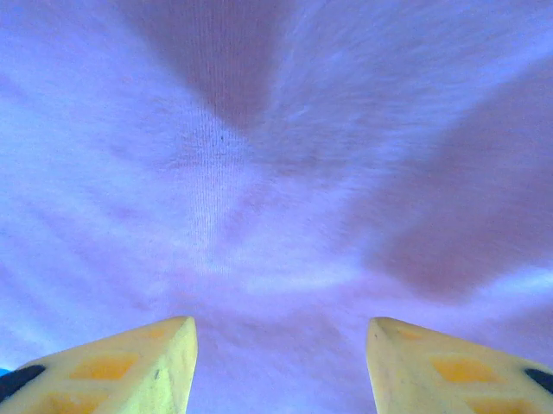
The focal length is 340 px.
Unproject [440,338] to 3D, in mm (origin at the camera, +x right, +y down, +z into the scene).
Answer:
(37, 30, 76)

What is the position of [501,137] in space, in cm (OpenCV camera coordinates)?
(4.7, -1.5, 7.0)

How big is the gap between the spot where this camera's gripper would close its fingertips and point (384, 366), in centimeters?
3.0

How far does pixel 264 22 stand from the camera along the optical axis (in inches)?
2.54

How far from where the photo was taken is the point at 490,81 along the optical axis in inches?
2.57

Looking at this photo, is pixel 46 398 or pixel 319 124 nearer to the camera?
pixel 46 398

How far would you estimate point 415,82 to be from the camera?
6.9cm

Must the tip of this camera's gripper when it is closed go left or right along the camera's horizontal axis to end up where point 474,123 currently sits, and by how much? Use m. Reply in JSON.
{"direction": "right", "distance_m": 0.041}

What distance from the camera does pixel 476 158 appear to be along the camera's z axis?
0.074m

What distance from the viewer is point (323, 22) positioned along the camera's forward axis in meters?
0.064

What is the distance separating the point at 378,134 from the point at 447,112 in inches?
0.58

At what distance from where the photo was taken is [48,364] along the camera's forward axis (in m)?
0.066

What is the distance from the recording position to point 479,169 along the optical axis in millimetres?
75

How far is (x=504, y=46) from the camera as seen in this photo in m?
0.061

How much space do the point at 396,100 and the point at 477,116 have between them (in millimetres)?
17

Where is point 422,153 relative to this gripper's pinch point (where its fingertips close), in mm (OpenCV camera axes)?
(32, -42, -18)

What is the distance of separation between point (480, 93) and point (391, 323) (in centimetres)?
5.6

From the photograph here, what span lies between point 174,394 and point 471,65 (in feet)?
0.308

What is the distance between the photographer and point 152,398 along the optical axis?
65 millimetres

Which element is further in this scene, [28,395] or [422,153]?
[422,153]

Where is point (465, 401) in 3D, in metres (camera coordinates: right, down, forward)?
(0.032, 0.033, 0.057)

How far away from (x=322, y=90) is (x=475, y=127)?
1.31 inches
